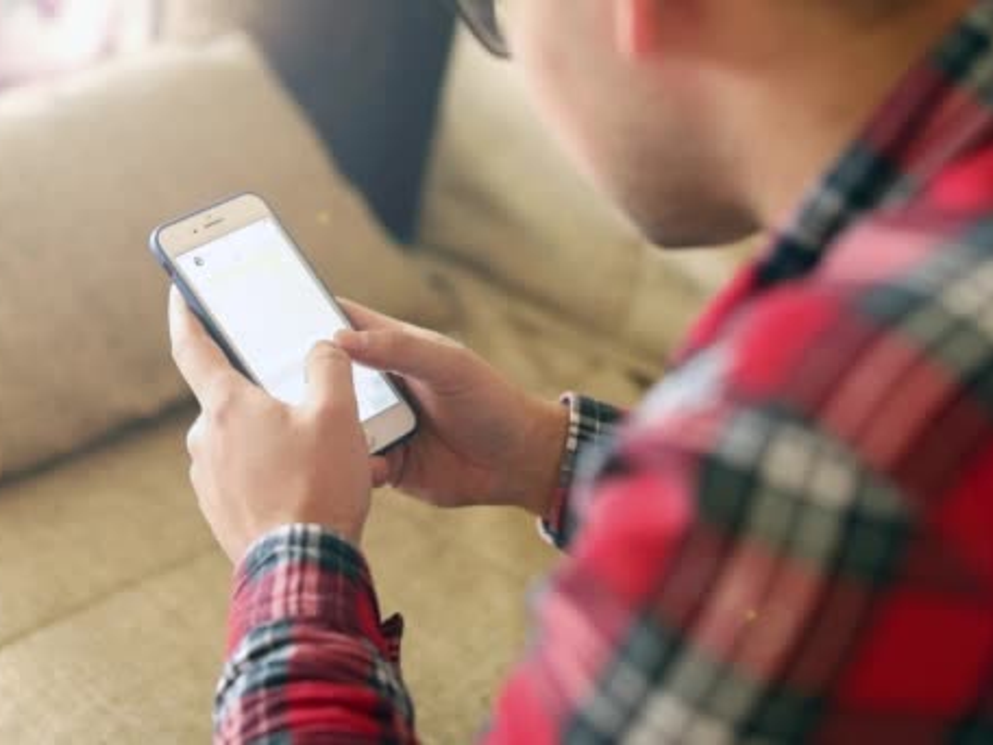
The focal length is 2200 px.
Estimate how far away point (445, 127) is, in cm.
136.0
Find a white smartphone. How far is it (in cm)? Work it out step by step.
Pixel: (268, 306)
Opposite edges: (181, 218), (399, 441)
Apparent size = √((399 − 181)² + (441 − 218)²) = 312 px
Real size ≈ 13.6 cm
Depth = focal length × real size ÷ apparent size = 2200 × 13.6 ÷ 312 = 95.9 cm
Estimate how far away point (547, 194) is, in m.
1.304
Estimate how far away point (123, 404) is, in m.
1.118
